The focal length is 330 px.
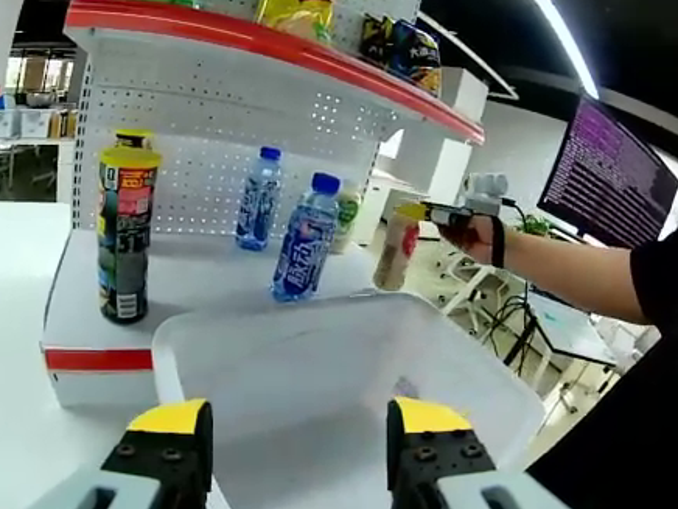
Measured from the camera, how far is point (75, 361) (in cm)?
26.5

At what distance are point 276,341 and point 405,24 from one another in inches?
24.67

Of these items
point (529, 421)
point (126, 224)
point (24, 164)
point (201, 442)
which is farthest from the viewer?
point (24, 164)

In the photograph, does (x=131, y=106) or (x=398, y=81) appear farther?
(x=131, y=106)

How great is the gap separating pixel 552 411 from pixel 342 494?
2.39m

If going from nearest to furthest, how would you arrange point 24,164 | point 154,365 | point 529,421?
point 154,365
point 529,421
point 24,164

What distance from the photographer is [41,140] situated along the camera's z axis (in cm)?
153.2

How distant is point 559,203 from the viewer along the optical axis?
739 millimetres

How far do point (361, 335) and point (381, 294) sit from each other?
69mm

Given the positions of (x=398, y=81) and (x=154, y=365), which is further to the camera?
(x=398, y=81)

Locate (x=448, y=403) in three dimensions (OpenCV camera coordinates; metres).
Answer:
(0.179, 0.234, 0.460)

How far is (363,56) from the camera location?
0.64m

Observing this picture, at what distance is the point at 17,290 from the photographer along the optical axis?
1.465 ft

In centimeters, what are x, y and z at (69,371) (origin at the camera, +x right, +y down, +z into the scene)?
(-30.0, 13.8, 26.0)

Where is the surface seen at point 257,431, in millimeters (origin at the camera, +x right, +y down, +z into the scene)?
(-115, 268, 430)

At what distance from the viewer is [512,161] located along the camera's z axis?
4.47 metres

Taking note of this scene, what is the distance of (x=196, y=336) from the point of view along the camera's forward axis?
31.2 cm

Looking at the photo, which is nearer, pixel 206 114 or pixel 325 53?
pixel 325 53

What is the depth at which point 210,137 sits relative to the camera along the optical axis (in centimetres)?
58.7

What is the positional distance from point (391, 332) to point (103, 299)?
0.43 m

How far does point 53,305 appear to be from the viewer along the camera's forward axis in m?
0.30

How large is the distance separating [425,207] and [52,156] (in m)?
4.45

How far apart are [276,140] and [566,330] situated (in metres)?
0.95
